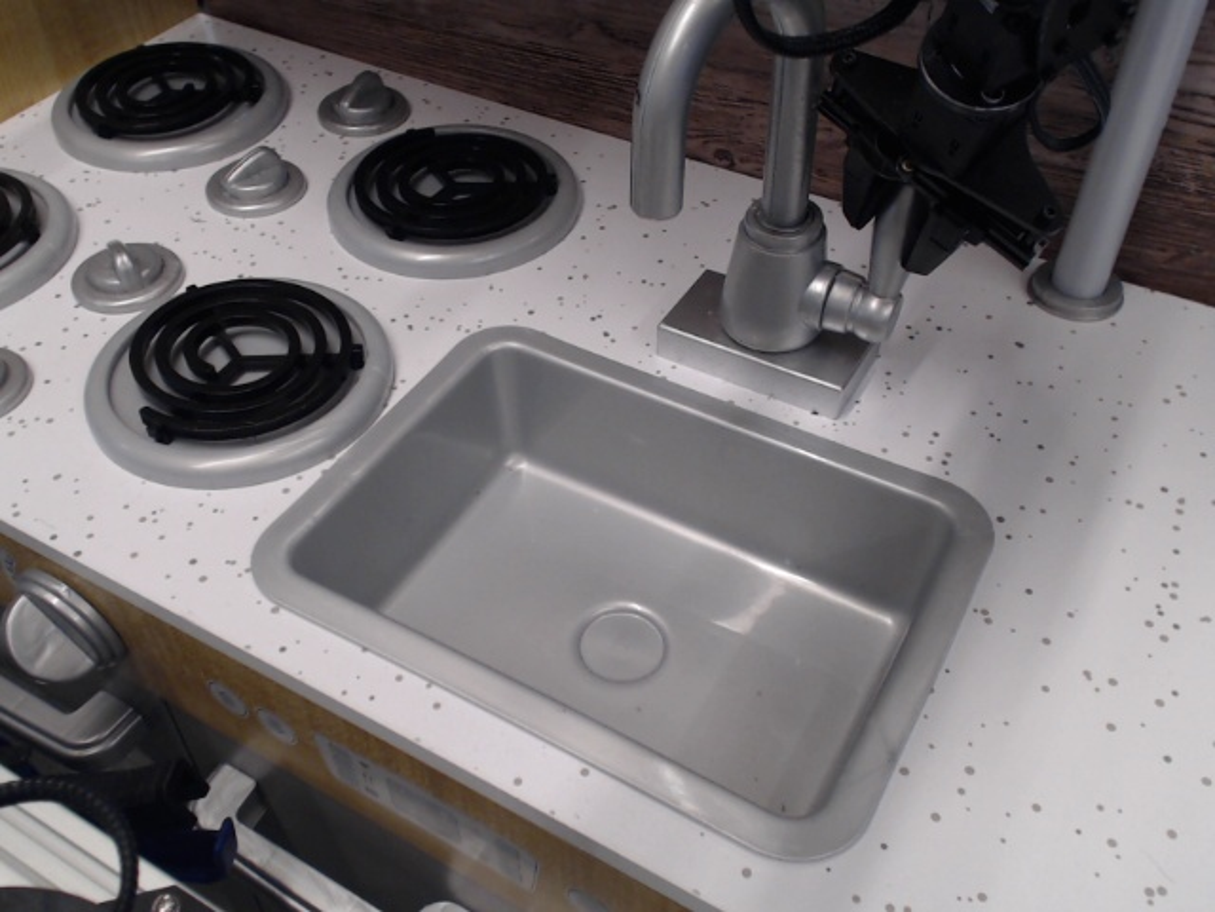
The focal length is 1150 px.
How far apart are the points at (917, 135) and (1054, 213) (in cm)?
5.4
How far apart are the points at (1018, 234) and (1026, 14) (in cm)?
10.2
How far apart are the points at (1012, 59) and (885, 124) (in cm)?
7.0
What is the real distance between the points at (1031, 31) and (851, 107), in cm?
10.4
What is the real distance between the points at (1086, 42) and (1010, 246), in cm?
8.6
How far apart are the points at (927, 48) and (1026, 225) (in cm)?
7.4
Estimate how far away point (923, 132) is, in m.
0.399
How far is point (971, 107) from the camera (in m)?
0.363
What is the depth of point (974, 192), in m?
0.404
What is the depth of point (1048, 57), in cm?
34.0
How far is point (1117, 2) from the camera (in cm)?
33.3
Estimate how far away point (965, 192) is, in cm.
42.4
